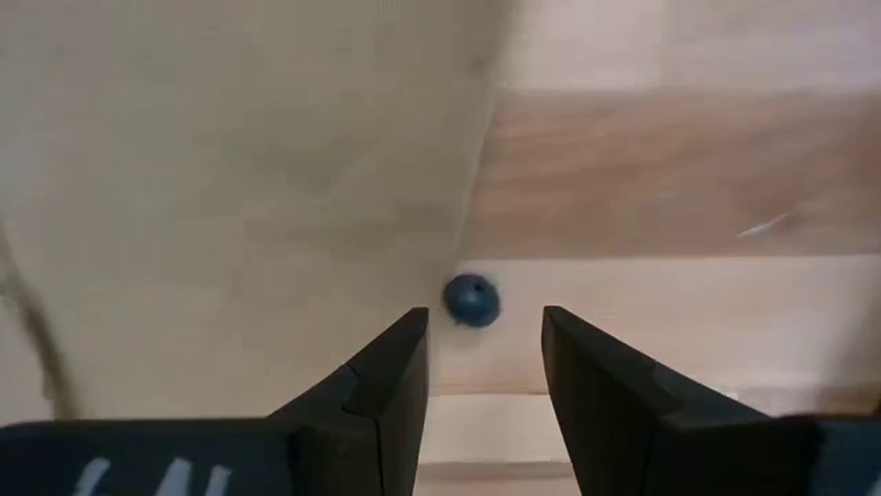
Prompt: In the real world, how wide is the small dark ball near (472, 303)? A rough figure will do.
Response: 15 mm

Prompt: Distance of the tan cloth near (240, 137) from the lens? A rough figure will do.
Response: 104 mm

